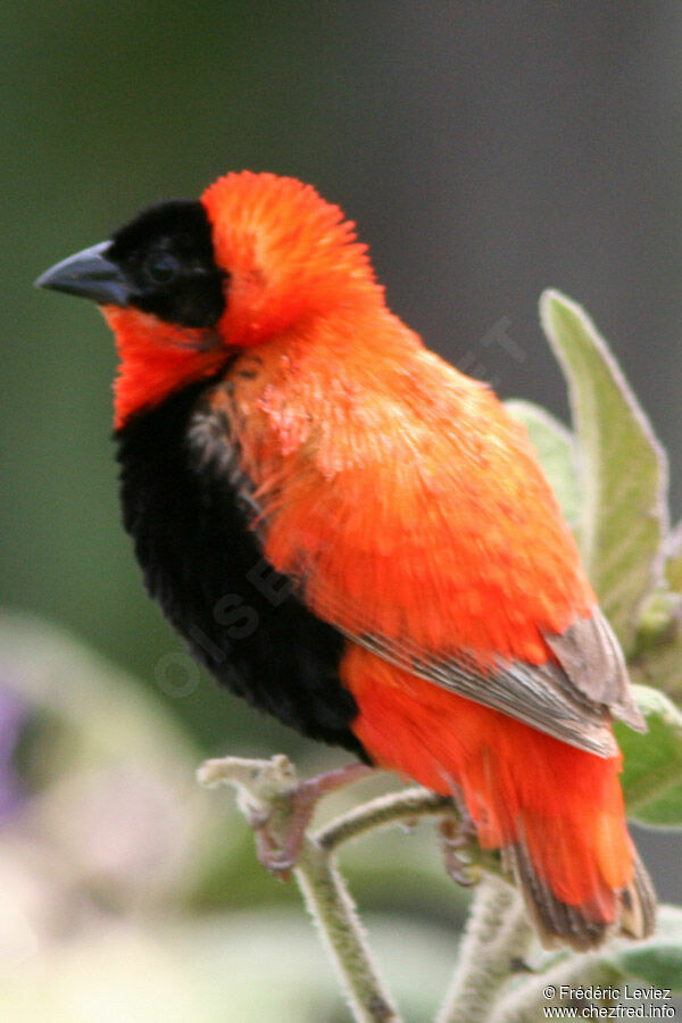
Prompt: What's the z-distance of the bird at column 366, row 534 from the camera?
a: 24.8cm
b: 2.4cm
c: 5.3cm
d: 11.4cm
Response: a

Prompt: Do you know how wide the bird at column 366, row 534 is?
a: 4.7cm
b: 7.5cm
Response: a

Prompt: length the bird at column 366, row 534 please
a: 17.5cm
b: 10.5cm
c: 29.2cm
Response: b

